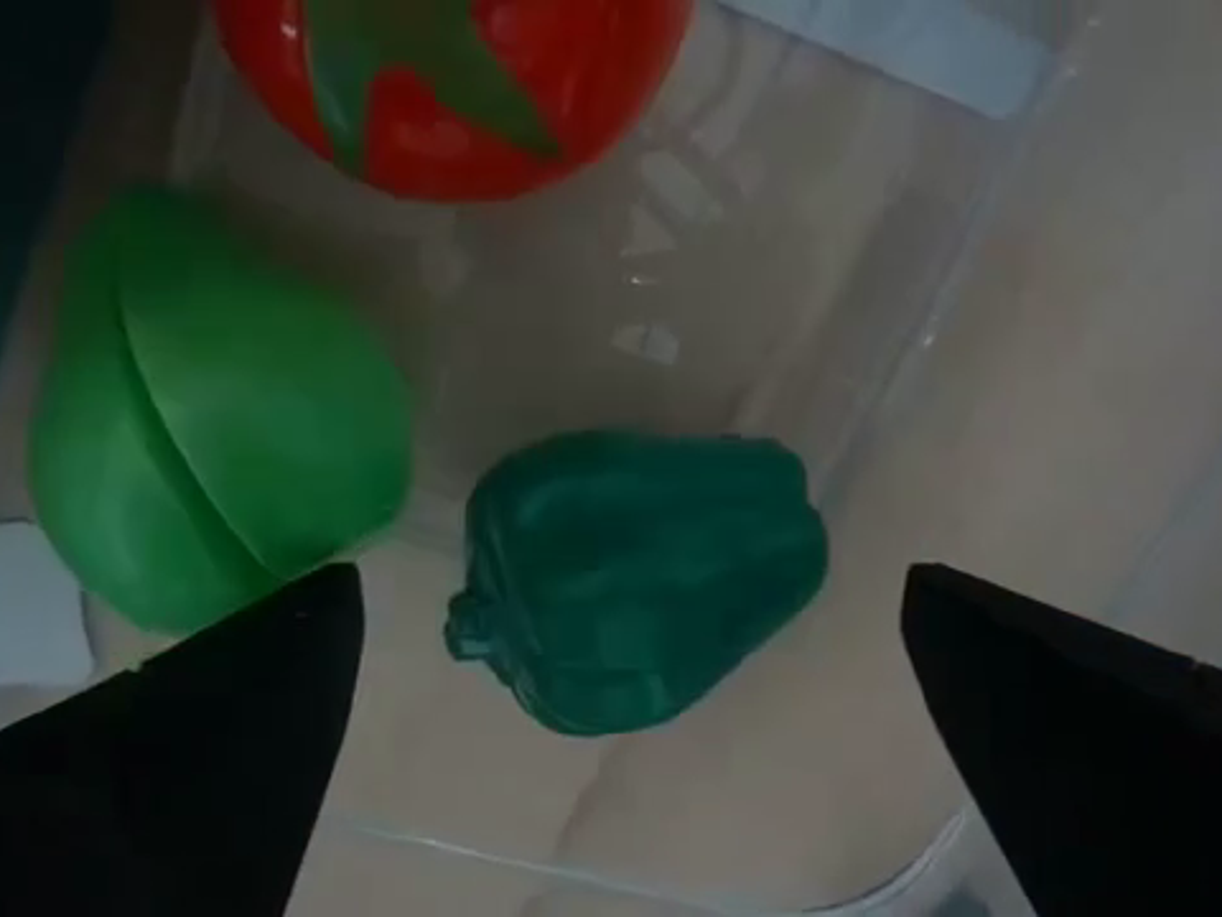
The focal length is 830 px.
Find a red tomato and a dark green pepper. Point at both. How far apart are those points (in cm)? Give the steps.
Red tomato: pixel (444, 85), depth: about 8.2 cm
Dark green pepper: pixel (635, 579), depth: about 11.7 cm
Difference across the image: about 5.9 cm
Depth difference = 11.7 - 8.2 = 3.5 cm
Distance = sqrt(difference across the image^2 + depth difference^2) = sqrt(5.9^2 + 3.5^2) = 6.9 cm
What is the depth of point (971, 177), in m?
0.14
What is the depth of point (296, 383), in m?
0.10
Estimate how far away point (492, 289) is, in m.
0.14
